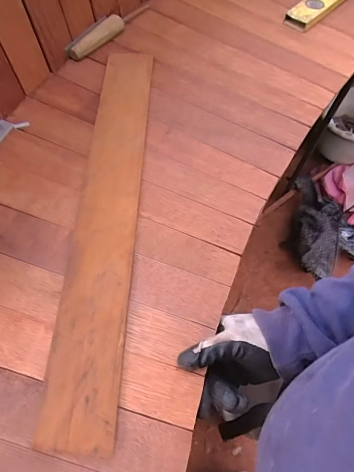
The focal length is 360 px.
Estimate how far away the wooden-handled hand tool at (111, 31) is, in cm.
67.0
